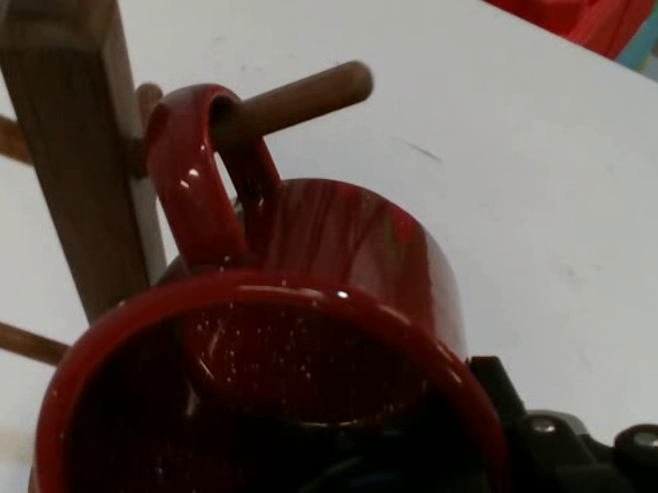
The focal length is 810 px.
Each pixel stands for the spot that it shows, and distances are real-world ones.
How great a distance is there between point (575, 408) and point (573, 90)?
26.2 cm

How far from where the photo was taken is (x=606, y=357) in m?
0.491

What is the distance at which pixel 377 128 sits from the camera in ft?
1.931

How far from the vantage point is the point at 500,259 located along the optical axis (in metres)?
0.528

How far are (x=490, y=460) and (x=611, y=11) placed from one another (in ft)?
2.529

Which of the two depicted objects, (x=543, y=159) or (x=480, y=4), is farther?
(x=480, y=4)

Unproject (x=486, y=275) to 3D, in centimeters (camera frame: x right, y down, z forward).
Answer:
(10.1, 1.9, 51.9)

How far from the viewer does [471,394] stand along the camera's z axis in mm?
135

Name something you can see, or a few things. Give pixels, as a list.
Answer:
- red mug (280, 397)

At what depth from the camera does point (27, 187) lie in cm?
54.3

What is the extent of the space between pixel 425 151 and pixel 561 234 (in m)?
0.110

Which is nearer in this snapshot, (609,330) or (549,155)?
(609,330)

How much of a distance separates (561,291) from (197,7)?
0.363m

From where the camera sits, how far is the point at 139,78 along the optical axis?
1.992ft

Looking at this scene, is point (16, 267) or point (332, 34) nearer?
point (16, 267)

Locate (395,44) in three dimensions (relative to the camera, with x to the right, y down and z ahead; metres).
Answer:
(0.052, -0.158, 0.639)

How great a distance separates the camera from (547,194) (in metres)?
0.561

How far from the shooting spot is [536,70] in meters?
0.629
